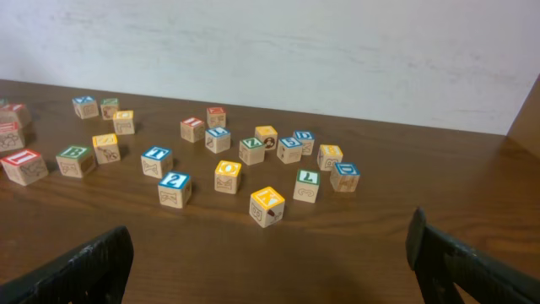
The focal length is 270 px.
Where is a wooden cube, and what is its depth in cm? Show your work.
Pixel: (25, 167)
Edges: (17, 152), (31, 181)
Size in pixels = sqrt((31 - 17)^2 + (181 - 152)^2) = 32 px
Physical size: about 4.1 cm
Depth = focal length * physical size / size in pixels = 270 * 4.1 / 32 = 34.6 cm
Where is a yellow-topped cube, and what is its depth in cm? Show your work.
Pixel: (267, 202)
Edges: (253, 193), (279, 219)
Size in pixels = sqrt((279 - 253)^2 + (219 - 193)^2) = 37 px
Physical size: about 4.4 cm
Depth = focal length * physical size / size in pixels = 270 * 4.4 / 37 = 32.1 cm
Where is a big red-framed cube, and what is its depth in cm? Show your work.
Pixel: (191, 126)
Edges: (192, 117), (192, 142)
Size in pixels = 142 - 117 = 25 px
Physical size: about 4.2 cm
Depth = focal length * physical size / size in pixels = 270 * 4.2 / 25 = 45.4 cm
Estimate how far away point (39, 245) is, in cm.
27.0
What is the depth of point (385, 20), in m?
0.521
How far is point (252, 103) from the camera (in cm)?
61.6
